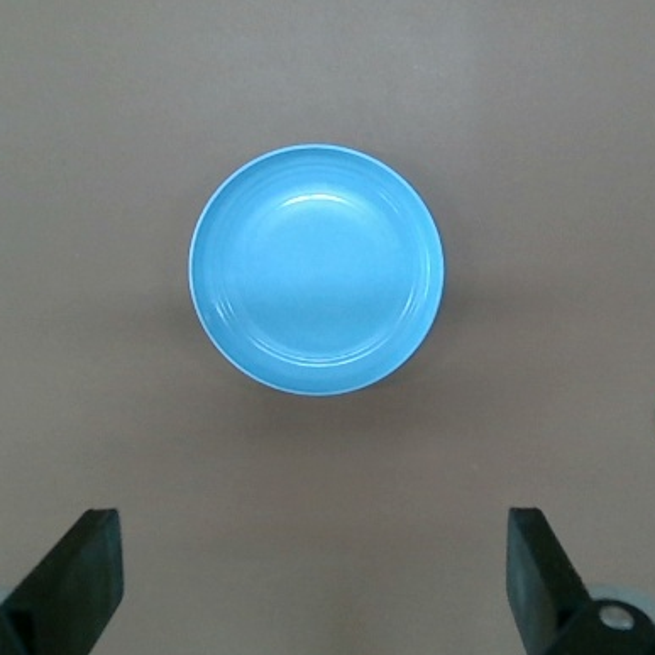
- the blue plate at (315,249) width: 20 centimeters
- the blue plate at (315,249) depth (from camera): 53 centimeters
